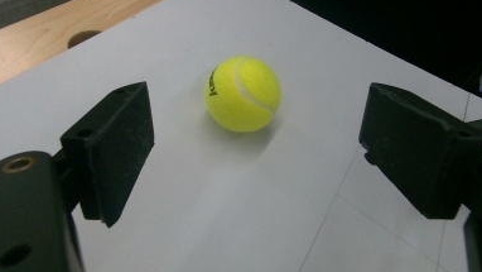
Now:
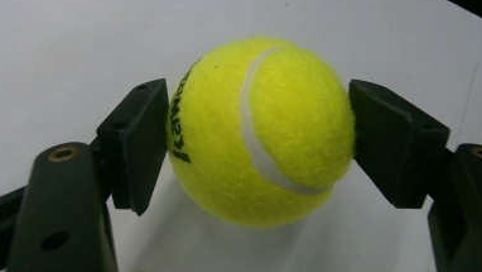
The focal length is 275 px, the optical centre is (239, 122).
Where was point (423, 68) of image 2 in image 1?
[354, 83]
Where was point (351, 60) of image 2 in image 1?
[308, 76]
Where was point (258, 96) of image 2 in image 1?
[247, 70]
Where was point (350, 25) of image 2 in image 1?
[309, 57]
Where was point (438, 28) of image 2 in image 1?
[367, 61]
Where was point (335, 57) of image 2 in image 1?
[298, 74]
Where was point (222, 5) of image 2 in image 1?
[232, 44]
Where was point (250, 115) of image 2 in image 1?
[243, 77]
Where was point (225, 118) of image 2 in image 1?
[233, 78]
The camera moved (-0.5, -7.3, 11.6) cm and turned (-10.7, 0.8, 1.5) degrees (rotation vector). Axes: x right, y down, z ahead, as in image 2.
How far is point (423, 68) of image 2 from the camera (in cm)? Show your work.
Same point in image 1: (354, 83)
Lens distortion: small
Corrected for the turn = (354, 83) rotated by (10.7, -0.8, -1.5) degrees = (353, 26)
Shift in x = 353 - 423 = -70 px
Pixels from centre = 353 - 239 = 114 px
Depth = (focal length · move right - pixels from centre · move ahead) / shift = (275 · (-0.5) - 114 · 11.6) / (-70) = (-137.5 - 1322.4) / (-70) = -1459.9 / (-70) = 20.9 cm
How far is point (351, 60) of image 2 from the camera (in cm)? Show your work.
Same point in image 1: (308, 76)
Lens distortion: small
Corrected for the turn = (308, 76) rotated by (10.7, -0.8, -1.5) degrees = (305, 19)
Shift in x = 305 - 351 = -46 px
Pixels from centre = 305 - 239 = 66 px
Depth = (focal length · move right - pixels from centre · move ahead) / shift = (275 · (-0.5) - 66 · 11.6) / (-46) = (-137.5 - 765.6) / (-46) = -903.1 / (-46) = 19.6 cm
